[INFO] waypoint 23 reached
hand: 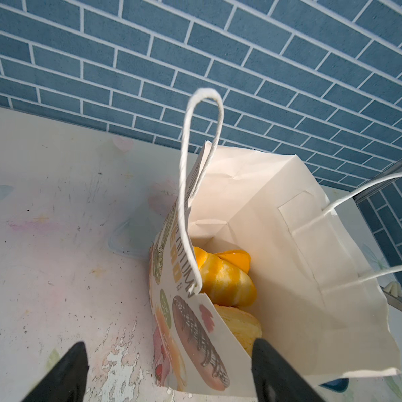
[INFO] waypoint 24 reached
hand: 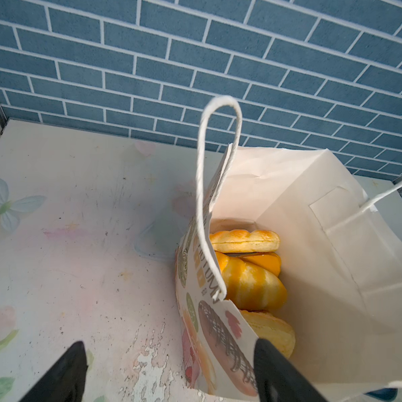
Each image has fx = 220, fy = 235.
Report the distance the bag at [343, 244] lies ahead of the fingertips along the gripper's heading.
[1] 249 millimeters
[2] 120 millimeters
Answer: 2
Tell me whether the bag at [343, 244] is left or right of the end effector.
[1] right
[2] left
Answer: 1
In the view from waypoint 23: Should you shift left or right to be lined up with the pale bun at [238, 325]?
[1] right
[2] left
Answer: 1
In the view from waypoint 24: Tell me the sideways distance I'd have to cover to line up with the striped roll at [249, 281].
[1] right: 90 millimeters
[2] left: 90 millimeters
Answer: 1
